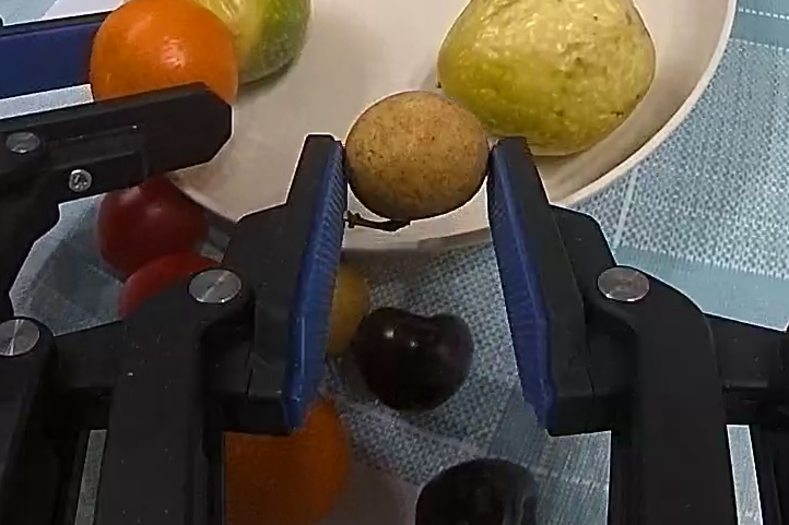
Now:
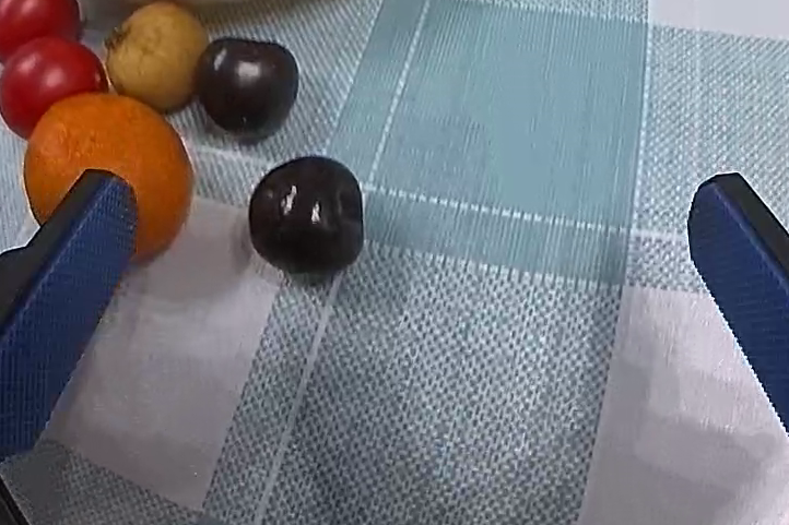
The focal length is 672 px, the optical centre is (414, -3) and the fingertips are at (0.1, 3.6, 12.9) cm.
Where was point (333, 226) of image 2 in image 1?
out of view
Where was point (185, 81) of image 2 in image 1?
[342, 342]
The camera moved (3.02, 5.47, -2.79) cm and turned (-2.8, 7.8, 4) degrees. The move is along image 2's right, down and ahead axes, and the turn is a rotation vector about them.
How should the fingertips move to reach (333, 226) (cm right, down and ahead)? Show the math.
Match in image 1: out of view, so can't triangulate
Depth by eye ≈ 13.7 cm
Right of the camera ≈ -1.7 cm
Down from the camera ≈ 4.9 cm
Offset = (right, down, depth) - fingertips = (-1.7, 4.9, 13.7) - (0.1, 3.6, 12.9) = (-1.8, 1.3, 0.8) cm
Would closing now pinch that exact spot? maybe
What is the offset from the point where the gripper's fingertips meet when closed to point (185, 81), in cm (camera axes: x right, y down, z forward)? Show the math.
Match in image 1: (342, 342)
Lens distortion: too large to triangulate
Depth by eye ≈ 17.1 cm
Right of the camera ≈ -6.1 cm
Down from the camera ≈ 2.2 cm
Offset = (right, down, depth) - fingertips = (-6.1, 2.2, 17.1) - (0.1, 3.6, 12.9) = (-6.2, -1.4, 4.2) cm
Would closing now pinch that exact spot? no
